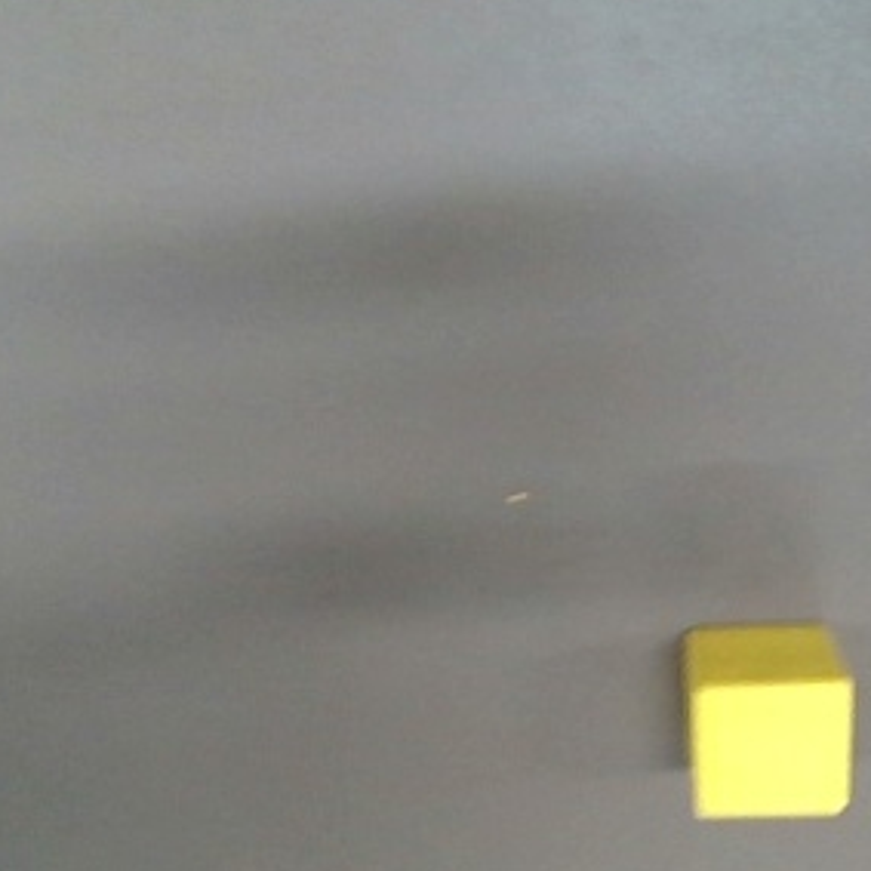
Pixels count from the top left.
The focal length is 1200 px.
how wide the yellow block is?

Best guess: 0.053 m.

